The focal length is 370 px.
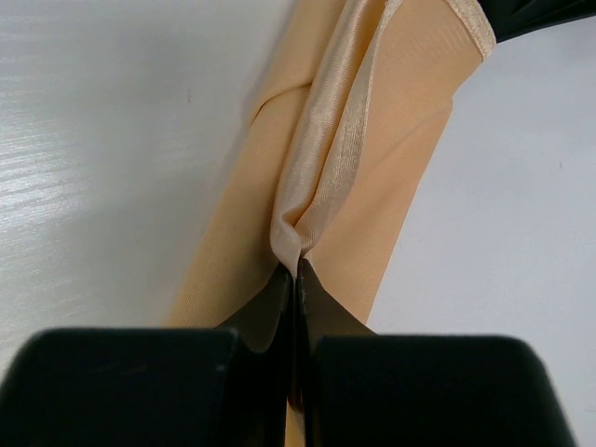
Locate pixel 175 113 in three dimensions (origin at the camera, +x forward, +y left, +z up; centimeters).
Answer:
(12.2, 4.1, 3.7)

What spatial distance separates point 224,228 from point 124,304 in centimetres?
4.5

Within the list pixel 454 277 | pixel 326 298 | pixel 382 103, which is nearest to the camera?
pixel 326 298

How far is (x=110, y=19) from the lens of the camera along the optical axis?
108 mm

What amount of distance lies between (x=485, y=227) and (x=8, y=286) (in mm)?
222

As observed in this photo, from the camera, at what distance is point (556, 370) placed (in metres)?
0.293

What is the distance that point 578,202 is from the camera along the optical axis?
25.6cm

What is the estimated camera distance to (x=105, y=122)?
11.3cm

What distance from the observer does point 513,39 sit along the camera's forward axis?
0.190m

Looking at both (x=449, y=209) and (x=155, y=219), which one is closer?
(x=155, y=219)

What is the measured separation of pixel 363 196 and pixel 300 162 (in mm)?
33

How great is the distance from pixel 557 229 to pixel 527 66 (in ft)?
0.382

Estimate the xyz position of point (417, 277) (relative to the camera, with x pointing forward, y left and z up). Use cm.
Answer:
(19.3, -6.3, -2.9)

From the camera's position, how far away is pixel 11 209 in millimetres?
106

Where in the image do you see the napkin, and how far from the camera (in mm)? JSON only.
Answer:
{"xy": [410, 140], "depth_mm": 171}

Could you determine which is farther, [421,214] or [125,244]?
[421,214]

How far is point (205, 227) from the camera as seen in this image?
0.135 m

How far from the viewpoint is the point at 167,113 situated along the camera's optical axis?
0.395 ft
